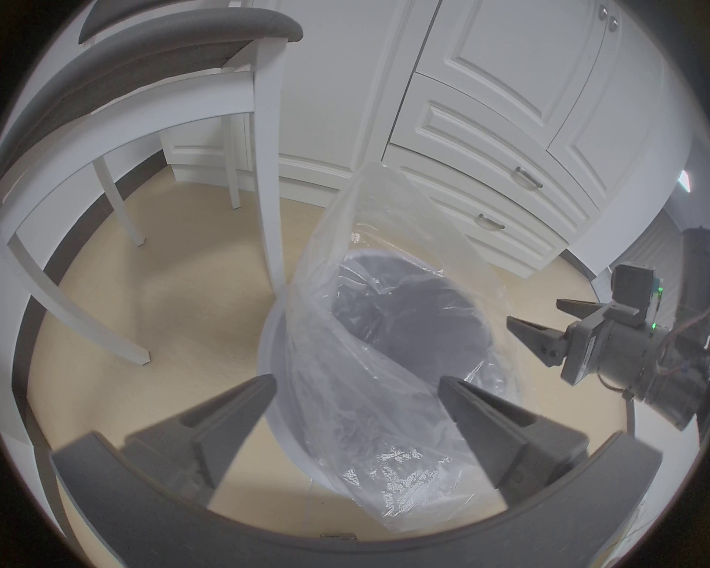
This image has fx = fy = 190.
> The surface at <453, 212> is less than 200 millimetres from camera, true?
No.
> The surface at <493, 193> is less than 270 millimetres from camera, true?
No.
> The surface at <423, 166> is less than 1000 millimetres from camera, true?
Yes.
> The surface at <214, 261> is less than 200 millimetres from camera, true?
No.
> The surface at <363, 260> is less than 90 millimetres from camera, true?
No.
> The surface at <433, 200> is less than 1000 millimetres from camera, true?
Yes.
